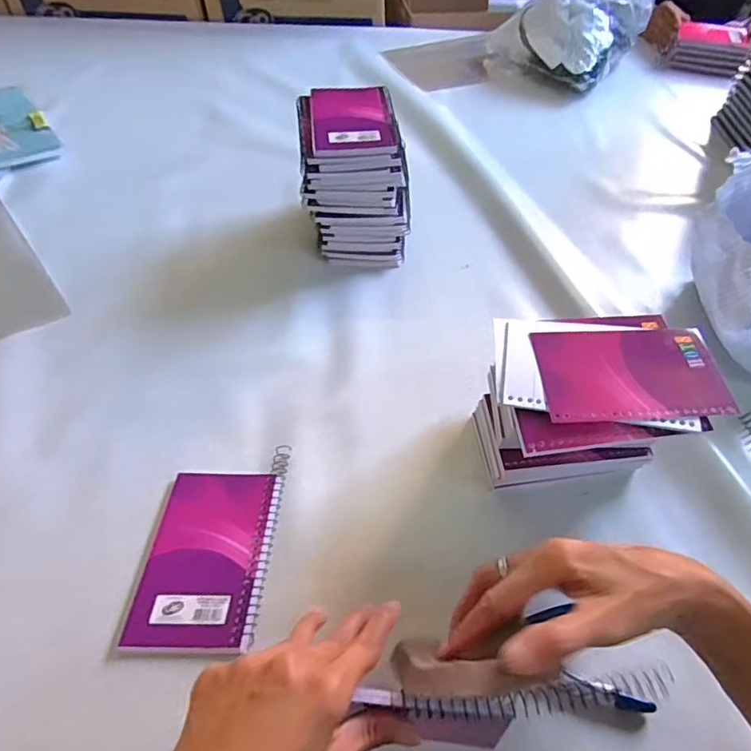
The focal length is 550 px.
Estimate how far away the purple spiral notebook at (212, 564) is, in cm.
40.9
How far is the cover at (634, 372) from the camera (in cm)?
38.1
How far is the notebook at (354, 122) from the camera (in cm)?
56.8
